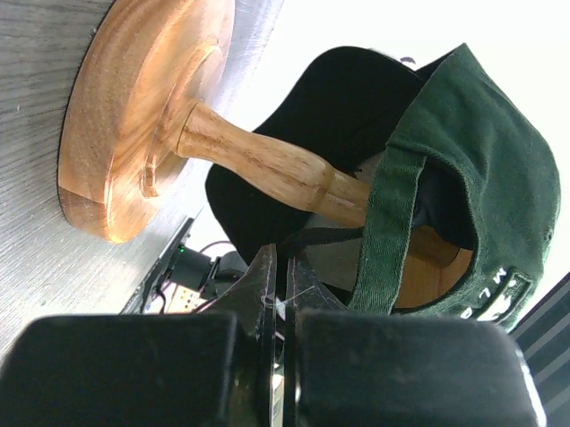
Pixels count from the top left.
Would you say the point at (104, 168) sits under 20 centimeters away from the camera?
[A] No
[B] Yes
B
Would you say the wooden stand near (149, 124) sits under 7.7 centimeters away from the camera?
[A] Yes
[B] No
B
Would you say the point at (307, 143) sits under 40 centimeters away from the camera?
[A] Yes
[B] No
A
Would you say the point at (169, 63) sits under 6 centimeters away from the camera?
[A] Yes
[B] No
B
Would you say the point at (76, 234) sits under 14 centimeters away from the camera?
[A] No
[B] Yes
A
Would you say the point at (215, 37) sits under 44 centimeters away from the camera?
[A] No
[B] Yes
B
